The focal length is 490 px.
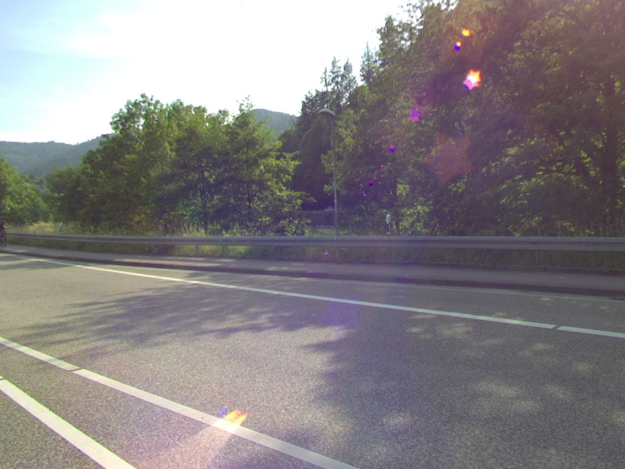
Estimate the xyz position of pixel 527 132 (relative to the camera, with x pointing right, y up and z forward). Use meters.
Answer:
(6.01, 2.76, 13.33)

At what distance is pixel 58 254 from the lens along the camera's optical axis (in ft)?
77.6

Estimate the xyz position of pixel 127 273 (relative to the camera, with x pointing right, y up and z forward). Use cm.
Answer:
(-569, -117, 1571)

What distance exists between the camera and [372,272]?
12867 millimetres

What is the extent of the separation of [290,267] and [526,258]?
21.1 feet

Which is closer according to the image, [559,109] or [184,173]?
[559,109]

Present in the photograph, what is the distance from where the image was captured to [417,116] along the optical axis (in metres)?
20.7

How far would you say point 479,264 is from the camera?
1233 centimetres

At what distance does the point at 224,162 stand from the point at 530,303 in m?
19.7

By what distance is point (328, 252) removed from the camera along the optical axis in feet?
50.3

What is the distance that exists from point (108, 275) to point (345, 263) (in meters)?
7.17

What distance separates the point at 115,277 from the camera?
14.8 m

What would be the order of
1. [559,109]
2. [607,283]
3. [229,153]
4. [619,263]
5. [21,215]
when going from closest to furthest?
[607,283] < [619,263] < [559,109] < [229,153] < [21,215]

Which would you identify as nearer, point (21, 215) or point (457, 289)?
point (457, 289)

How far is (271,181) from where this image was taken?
83.2 ft

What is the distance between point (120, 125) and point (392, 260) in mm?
32217

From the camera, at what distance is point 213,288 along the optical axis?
459 inches

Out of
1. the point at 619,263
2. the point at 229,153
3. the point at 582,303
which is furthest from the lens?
the point at 229,153

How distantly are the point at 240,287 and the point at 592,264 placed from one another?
8131mm

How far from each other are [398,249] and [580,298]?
5541 mm

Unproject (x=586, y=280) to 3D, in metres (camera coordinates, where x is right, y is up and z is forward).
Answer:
(5.88, -0.96, 10.29)

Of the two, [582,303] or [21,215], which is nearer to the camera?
[582,303]

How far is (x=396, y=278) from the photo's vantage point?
467 inches
